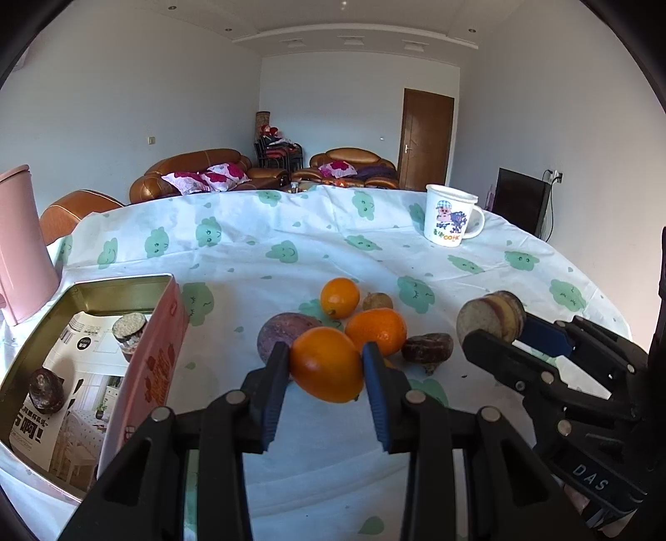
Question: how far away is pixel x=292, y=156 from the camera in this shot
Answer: 385.5 centimeters

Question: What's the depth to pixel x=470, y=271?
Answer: 34.0 centimeters

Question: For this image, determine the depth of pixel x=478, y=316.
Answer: 11.3 centimeters

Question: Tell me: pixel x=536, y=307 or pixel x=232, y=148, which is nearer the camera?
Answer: pixel x=536, y=307

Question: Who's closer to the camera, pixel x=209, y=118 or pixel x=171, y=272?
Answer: pixel x=171, y=272

